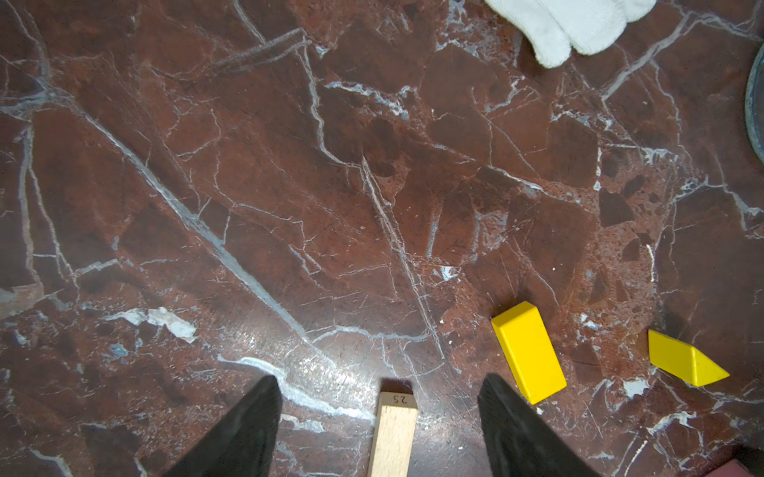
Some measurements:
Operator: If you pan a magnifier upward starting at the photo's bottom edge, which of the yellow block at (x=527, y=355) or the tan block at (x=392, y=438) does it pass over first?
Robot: the tan block
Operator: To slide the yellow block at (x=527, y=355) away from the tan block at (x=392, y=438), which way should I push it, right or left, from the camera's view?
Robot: right
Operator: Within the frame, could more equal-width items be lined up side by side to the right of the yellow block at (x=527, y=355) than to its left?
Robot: no
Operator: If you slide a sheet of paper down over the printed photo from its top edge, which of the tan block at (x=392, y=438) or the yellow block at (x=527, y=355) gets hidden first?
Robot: the yellow block
